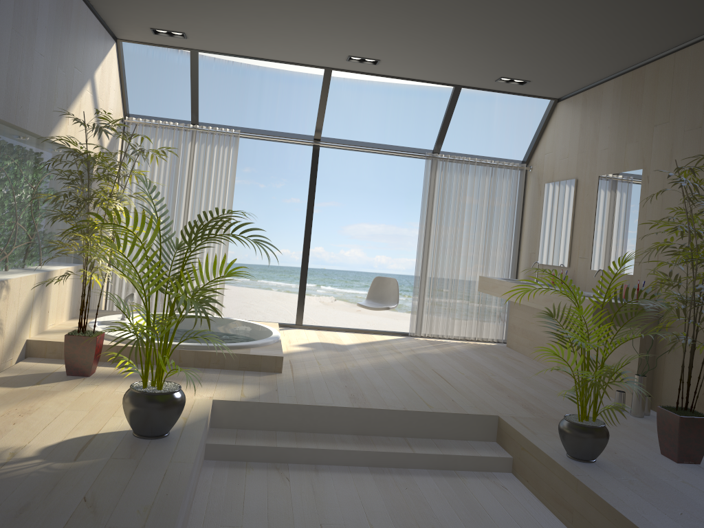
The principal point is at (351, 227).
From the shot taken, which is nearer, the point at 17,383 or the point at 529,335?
the point at 17,383

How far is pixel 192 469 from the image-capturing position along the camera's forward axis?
265cm

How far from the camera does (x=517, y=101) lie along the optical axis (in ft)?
55.3

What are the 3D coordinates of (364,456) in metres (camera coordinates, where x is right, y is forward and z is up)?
(0.07, 3.56, -1.34)

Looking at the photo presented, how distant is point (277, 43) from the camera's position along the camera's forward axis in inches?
218

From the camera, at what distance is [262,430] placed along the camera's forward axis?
3.75 meters

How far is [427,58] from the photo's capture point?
18.2 feet

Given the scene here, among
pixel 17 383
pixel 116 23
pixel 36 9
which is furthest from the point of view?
pixel 116 23

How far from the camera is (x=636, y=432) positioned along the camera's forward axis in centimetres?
390

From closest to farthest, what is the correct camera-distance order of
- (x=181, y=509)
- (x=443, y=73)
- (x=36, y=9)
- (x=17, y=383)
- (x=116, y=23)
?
1. (x=181, y=509)
2. (x=17, y=383)
3. (x=36, y=9)
4. (x=116, y=23)
5. (x=443, y=73)

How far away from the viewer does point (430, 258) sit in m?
6.89

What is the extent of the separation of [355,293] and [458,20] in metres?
13.1

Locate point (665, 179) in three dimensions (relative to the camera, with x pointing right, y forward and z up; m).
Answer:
(2.39, 4.64, 0.36)

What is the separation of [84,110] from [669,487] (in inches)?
193

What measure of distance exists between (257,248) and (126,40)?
11209 mm

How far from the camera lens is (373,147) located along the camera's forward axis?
6.88 m

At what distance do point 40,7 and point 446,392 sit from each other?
3838 mm

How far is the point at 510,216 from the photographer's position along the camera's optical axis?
7.04m

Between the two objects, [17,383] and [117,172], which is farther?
[117,172]

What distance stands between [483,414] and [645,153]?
100 inches

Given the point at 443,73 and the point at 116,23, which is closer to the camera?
the point at 116,23

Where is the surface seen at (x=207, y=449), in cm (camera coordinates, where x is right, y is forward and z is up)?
(-82, 344, -125)

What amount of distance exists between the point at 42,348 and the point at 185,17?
283cm
